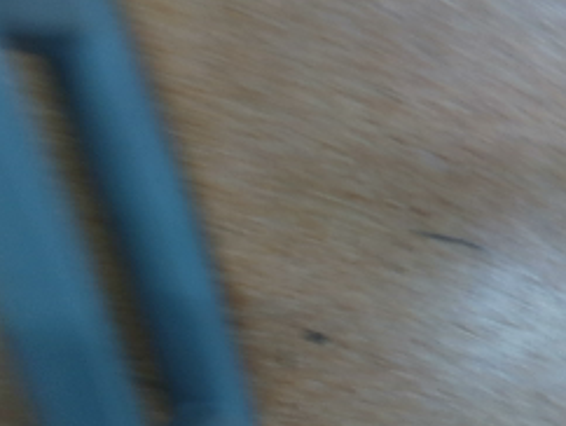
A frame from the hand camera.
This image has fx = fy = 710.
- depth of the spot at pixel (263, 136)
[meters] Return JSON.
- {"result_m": 0.181}
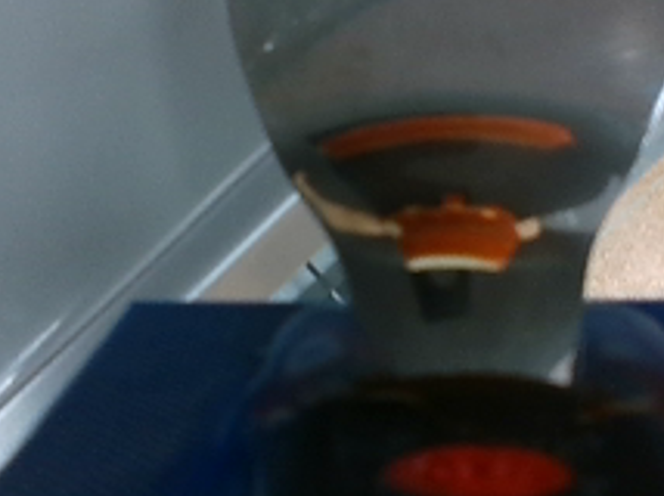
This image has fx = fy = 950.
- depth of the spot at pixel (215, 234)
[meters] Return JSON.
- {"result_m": 0.158}
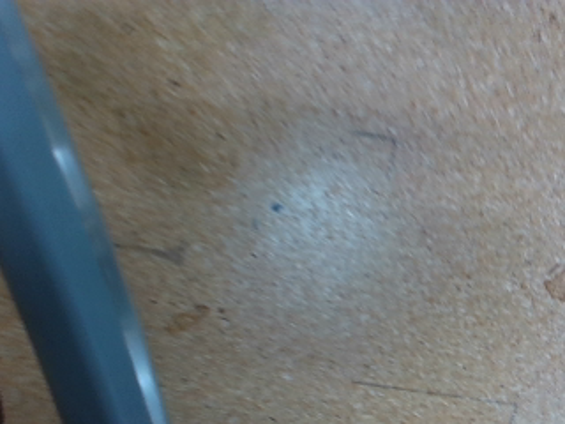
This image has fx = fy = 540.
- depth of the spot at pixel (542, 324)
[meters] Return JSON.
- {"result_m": 0.224}
